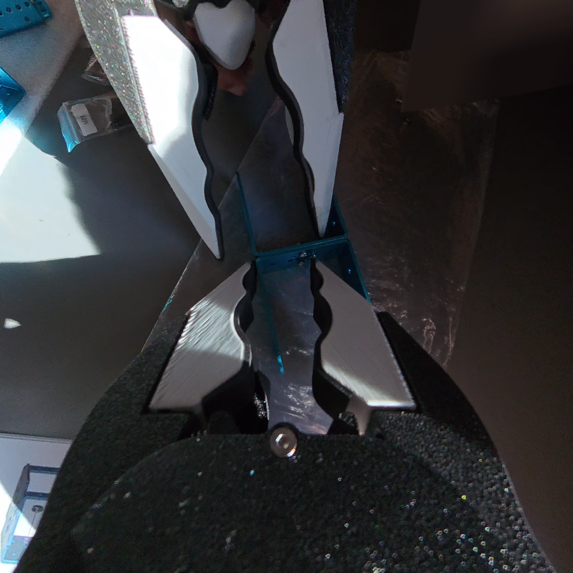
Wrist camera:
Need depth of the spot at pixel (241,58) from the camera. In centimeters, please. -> 12.2 cm
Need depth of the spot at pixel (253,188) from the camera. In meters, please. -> 0.175 m
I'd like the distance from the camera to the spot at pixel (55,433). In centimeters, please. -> 13.3 cm
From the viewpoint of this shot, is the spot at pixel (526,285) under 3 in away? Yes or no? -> no
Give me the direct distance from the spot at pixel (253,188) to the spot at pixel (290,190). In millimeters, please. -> 27 mm
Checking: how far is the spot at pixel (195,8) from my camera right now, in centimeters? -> 9.9 cm
